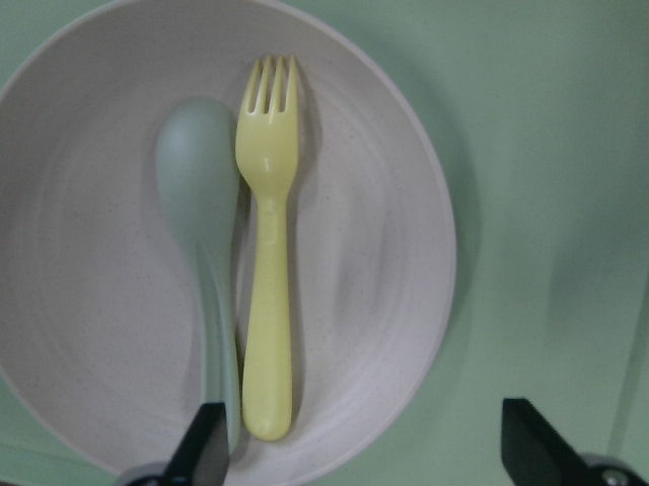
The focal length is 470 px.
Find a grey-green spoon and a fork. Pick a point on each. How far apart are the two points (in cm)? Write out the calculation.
Grey-green spoon: at (197, 174), depth ≈ 19.1 cm
Fork: at (267, 144), depth ≈ 18.2 cm
Difference across the image ≈ 3.1 cm
Depth difference = 19.1 - 18.2 = 0.9 cm
Straight-line distance = √(difference across the image² + depth difference²) = √(3.1² + 0.9²) = 3.2 cm
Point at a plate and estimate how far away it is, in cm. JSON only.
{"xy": [99, 346], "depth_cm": 21.6}
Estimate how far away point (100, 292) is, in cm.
21.3
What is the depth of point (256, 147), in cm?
18.3
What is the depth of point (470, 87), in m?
0.188
